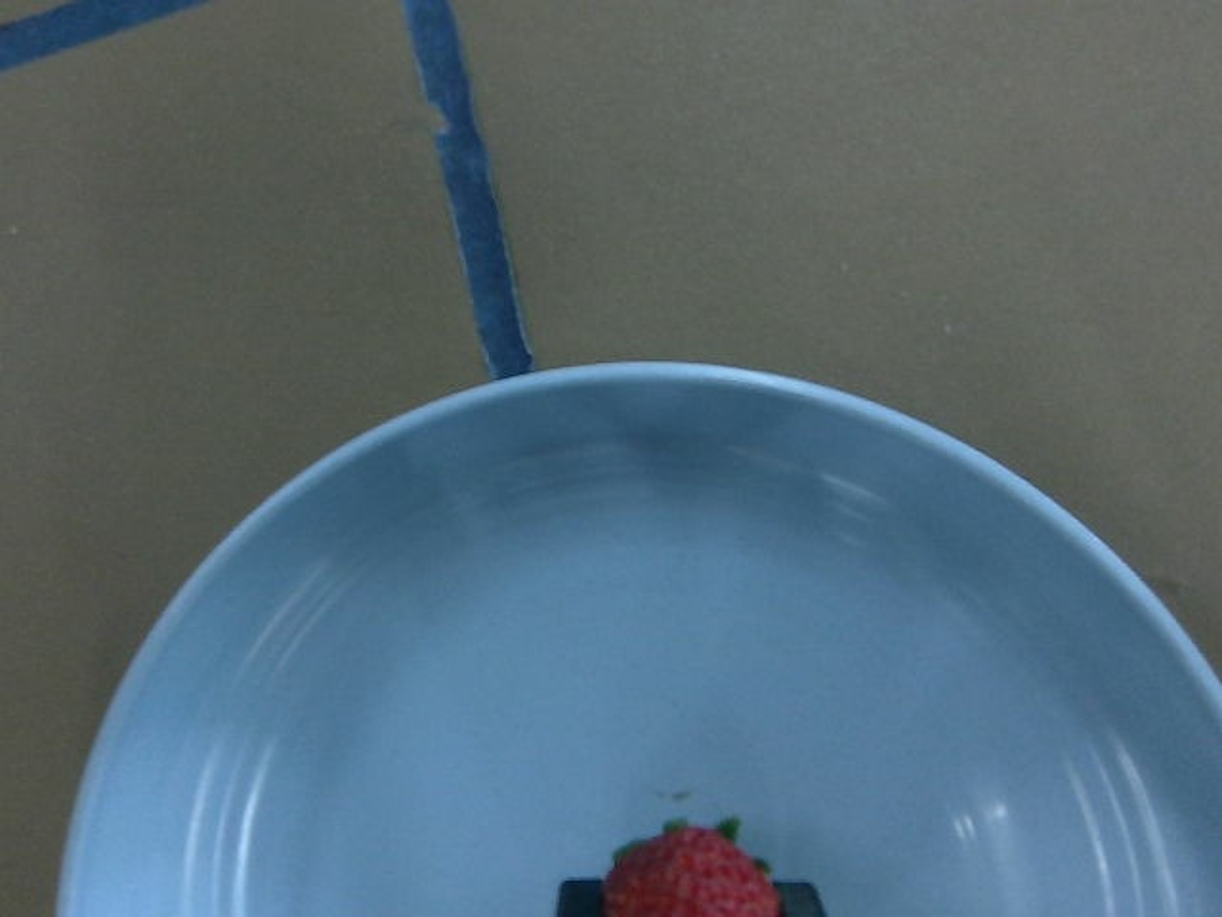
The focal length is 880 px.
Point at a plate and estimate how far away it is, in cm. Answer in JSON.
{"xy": [579, 606], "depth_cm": 16.2}
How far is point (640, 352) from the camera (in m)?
0.17
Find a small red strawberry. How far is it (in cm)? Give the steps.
Position in the image: (690, 870)
Edges: (613, 868), (766, 868)
Apparent size = 766 - 613 = 153 px
Physical size ≈ 2.5 cm
Distance from the camera = focal length × physical size / apparent size = 880 × 2.5 / 153 = 14.4 cm
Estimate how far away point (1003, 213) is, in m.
0.16
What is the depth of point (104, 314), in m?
0.18
